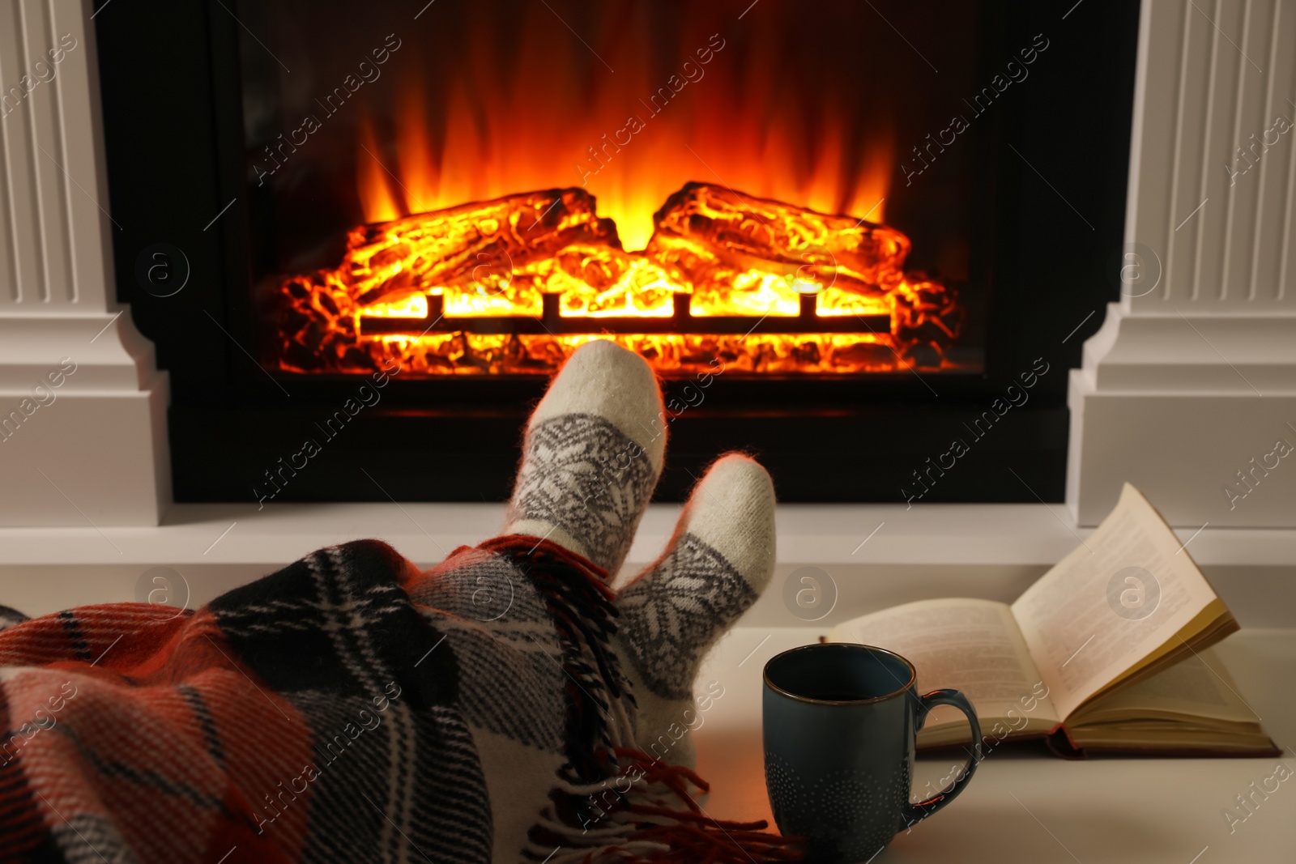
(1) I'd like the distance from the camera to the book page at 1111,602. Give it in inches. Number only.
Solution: 40.4
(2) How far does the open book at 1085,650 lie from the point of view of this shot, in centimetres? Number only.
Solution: 100.8
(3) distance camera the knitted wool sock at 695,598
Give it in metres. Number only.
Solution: 0.961
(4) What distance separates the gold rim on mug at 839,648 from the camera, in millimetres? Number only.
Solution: 884
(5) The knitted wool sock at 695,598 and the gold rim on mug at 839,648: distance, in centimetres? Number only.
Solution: 10.9
